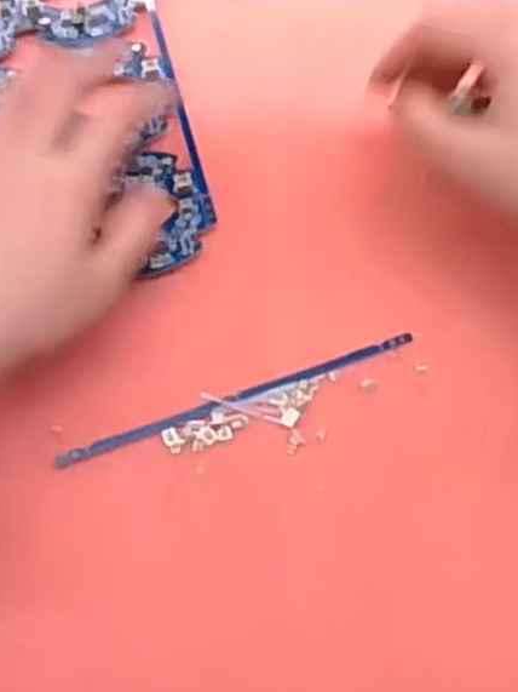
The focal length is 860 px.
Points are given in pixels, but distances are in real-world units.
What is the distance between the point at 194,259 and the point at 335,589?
0.164 m

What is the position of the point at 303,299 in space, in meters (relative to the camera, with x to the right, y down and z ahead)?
(0.020, -0.021, 0.409)

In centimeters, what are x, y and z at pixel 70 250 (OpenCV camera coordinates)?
(-7.6, -3.8, 34.3)

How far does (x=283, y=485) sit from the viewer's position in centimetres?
37.4

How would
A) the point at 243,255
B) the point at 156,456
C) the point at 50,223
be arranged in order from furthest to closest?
the point at 243,255 → the point at 156,456 → the point at 50,223

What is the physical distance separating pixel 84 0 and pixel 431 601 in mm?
350

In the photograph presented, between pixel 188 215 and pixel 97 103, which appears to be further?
pixel 188 215

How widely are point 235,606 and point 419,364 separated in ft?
0.444

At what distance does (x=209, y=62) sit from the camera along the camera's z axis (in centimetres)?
45.0

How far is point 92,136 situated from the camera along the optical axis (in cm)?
35.8

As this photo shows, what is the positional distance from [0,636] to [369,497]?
0.541 ft

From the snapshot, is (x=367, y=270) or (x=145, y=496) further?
(x=367, y=270)

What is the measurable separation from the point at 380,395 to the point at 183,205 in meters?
0.130

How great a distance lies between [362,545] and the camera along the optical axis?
1.204 feet

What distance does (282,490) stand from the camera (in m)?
0.373

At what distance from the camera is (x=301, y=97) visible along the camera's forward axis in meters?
0.440

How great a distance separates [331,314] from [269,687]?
0.550ft

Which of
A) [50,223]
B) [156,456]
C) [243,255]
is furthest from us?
[243,255]

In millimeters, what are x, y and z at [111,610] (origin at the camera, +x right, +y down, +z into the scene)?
(-61, 110, 352)

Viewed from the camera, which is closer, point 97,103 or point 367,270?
point 97,103

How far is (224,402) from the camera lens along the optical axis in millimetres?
384

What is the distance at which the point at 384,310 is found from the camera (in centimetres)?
40.4

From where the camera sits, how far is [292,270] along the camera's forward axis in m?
0.411
